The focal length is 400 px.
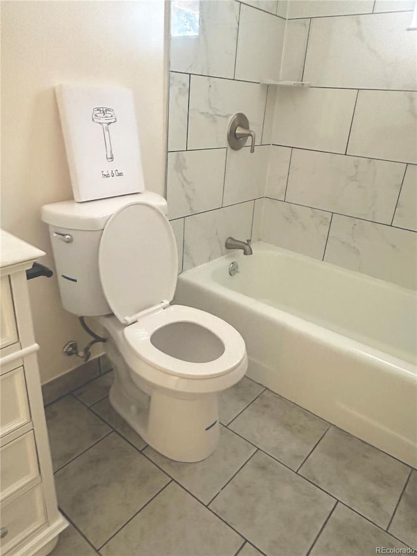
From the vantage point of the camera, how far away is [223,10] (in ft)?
5.55

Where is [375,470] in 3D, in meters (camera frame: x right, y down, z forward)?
(0.63, 0.72, 1.50)

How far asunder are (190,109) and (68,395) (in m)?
1.36

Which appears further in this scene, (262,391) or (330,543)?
(262,391)

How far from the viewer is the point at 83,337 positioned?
68.3 inches

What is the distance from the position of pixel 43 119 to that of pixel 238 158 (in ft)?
3.45

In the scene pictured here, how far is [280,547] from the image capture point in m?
1.23

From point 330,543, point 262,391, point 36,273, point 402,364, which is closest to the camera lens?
point 36,273

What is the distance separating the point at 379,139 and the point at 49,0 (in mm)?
1478

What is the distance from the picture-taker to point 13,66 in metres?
1.19

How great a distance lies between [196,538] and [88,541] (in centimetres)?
32

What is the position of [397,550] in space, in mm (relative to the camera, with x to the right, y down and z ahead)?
(585, 845, 1239)

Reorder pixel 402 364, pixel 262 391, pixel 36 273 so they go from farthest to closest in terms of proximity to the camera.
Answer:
1. pixel 262 391
2. pixel 402 364
3. pixel 36 273

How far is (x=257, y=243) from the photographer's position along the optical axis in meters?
2.47

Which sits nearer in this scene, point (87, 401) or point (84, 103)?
point (84, 103)

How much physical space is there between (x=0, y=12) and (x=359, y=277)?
1.86 metres

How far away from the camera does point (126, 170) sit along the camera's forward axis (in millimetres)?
1508

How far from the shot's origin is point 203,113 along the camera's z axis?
5.91ft

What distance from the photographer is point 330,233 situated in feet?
7.16

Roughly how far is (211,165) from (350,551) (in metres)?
1.62

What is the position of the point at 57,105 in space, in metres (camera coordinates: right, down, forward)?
(-0.50, -0.57, 1.32)

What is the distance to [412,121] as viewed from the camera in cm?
179

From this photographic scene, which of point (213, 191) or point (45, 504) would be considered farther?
point (213, 191)
